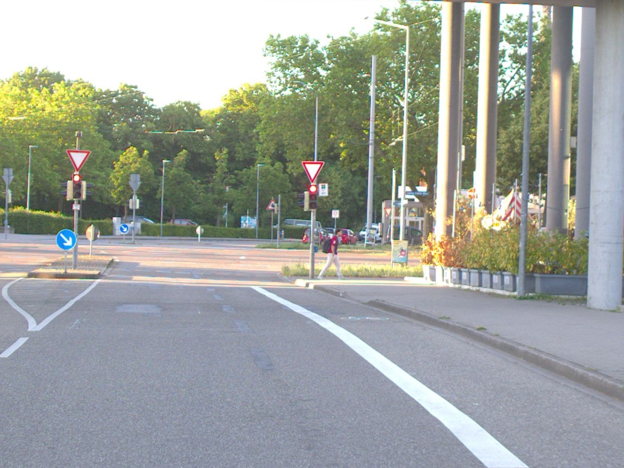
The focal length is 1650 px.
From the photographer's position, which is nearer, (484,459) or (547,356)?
(484,459)

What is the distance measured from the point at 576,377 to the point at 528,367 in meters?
1.31

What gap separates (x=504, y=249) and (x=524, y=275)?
6.10ft

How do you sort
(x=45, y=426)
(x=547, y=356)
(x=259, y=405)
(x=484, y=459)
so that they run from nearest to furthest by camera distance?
(x=484, y=459)
(x=45, y=426)
(x=259, y=405)
(x=547, y=356)

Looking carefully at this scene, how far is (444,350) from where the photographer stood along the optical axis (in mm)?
19362

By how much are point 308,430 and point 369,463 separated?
5.16ft

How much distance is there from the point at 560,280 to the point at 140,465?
24914 mm

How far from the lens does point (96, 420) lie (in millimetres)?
12276

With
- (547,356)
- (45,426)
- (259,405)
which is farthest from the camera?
(547,356)

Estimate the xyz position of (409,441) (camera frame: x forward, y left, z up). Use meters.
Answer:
(11.20, -0.67, -1.40)

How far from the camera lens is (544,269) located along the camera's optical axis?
114ft

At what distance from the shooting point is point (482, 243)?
41345mm

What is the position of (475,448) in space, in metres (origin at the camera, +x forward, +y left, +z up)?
(10.84, -1.07, -1.40)

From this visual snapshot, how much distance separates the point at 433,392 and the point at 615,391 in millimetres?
1599

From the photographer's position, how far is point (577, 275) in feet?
112

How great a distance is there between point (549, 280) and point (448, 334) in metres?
13.3

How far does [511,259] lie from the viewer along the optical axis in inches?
1493

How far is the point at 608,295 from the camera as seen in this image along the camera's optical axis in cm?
2914

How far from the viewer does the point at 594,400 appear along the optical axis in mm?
13805

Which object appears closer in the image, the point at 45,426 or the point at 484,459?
the point at 484,459

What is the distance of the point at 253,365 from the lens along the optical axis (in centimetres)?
1703

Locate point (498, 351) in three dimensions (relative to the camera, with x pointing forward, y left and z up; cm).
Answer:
(1917, -217, -135)
